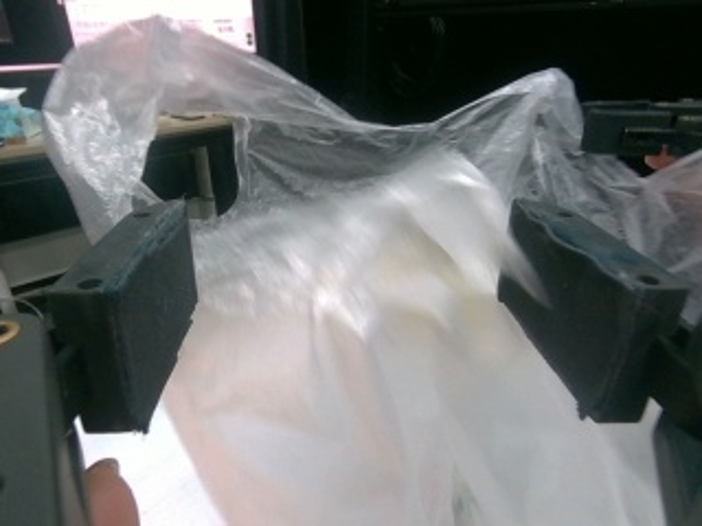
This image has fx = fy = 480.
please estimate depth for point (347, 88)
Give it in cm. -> 153.5 centimetres
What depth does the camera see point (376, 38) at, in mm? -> 1442 millimetres
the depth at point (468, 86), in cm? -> 135.5 centimetres
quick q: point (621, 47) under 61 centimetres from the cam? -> no
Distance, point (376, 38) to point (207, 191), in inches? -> 32.5 inches
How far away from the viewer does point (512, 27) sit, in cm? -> 120.5 centimetres
